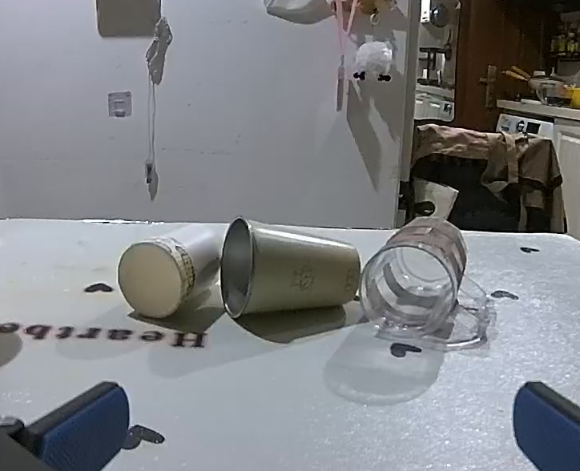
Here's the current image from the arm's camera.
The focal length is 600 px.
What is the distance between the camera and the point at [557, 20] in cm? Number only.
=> 332
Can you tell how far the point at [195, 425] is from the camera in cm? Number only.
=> 33
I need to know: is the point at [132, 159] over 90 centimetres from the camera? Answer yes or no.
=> yes
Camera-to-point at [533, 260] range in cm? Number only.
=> 69
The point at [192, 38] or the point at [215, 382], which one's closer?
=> point at [215, 382]
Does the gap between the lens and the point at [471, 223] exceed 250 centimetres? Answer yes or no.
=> no
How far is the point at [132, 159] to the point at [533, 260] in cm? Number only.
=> 97
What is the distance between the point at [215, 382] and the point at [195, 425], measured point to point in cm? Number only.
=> 5
